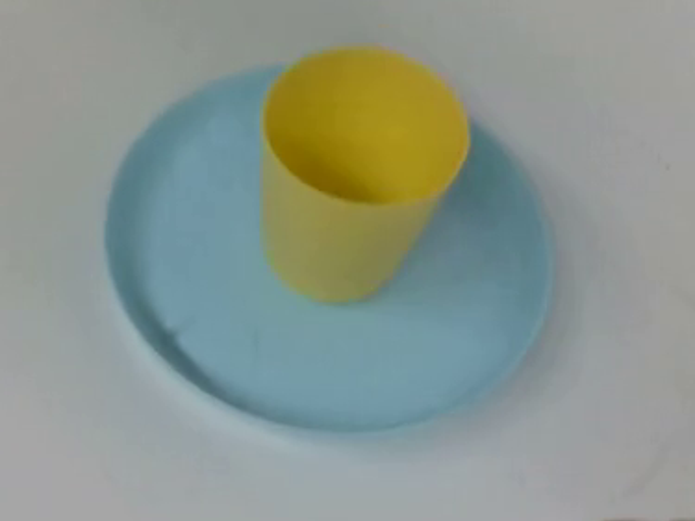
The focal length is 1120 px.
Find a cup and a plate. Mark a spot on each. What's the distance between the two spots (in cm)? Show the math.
Cup: at (364, 127), depth: about 43.8 cm
Plate: at (397, 358), depth: about 44.1 cm
Offset across the image: about 9.2 cm
Depth offset = 44.1 - 43.8 = 0.3 cm
Distance = sqrt(offset across the image^2 + depth offset^2) = sqrt(9.2^2 + 0.3^2) = 9.2 cm
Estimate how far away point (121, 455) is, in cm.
41.7
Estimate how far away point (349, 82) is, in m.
0.426
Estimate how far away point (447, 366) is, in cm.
44.0
